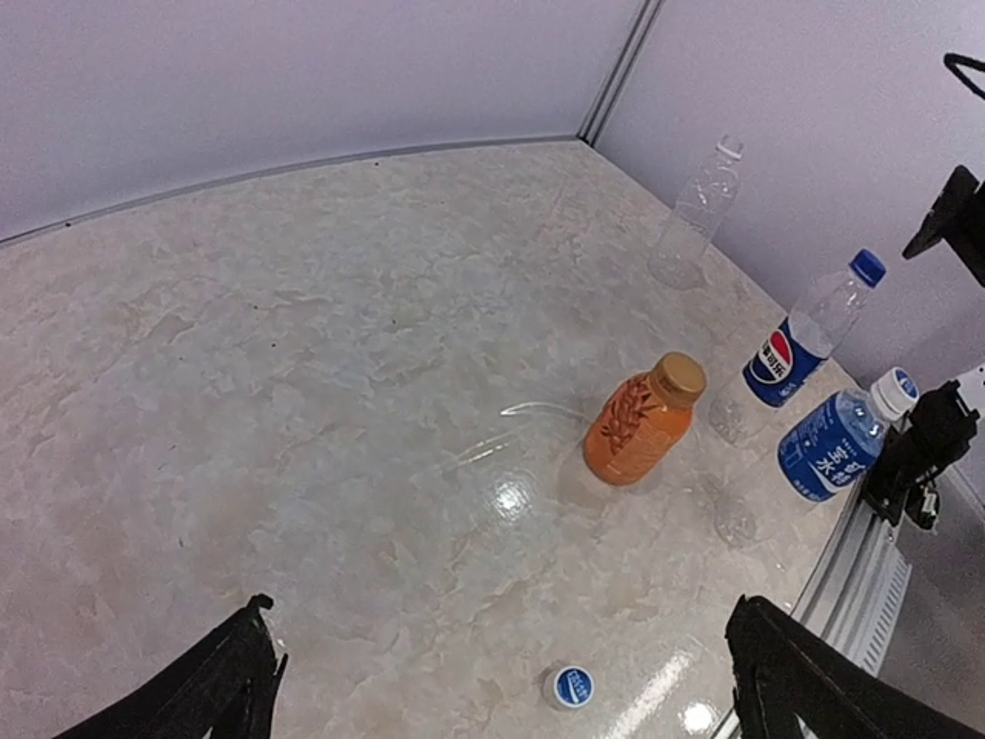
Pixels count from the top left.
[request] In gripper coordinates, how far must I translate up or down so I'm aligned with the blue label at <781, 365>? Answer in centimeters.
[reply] Move 10.7 centimeters down.
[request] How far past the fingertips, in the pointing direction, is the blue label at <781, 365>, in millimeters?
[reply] About 344 millimeters, forward only.
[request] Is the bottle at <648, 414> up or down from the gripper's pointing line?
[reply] Move the gripper down.
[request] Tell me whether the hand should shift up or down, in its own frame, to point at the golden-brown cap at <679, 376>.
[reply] Shift down.
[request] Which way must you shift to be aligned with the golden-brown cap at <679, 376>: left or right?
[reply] Right.
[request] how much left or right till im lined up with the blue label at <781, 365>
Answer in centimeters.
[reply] 26.3 centimeters to the right, roughly.
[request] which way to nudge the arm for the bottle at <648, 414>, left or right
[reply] From what I can see, right.
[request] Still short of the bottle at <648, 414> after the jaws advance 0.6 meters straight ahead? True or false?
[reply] False.
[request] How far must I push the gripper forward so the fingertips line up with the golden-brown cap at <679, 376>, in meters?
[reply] Close to 0.269 meters.
